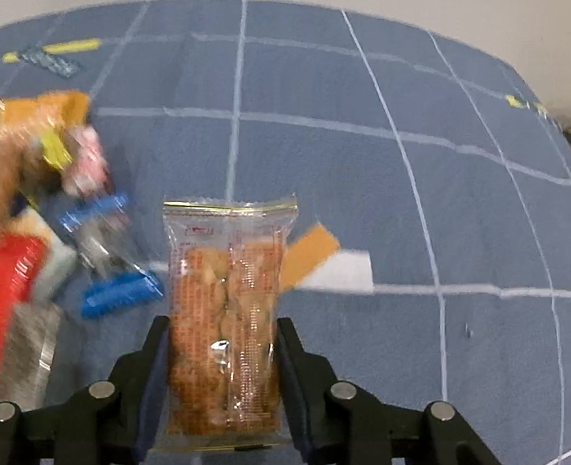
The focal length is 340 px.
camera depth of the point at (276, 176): 21.0 cm
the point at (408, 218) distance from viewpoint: 20.9 cm
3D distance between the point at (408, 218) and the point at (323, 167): 6.5 cm
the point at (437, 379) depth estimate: 15.8 cm
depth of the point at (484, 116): 29.8 cm
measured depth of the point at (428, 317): 17.6 cm
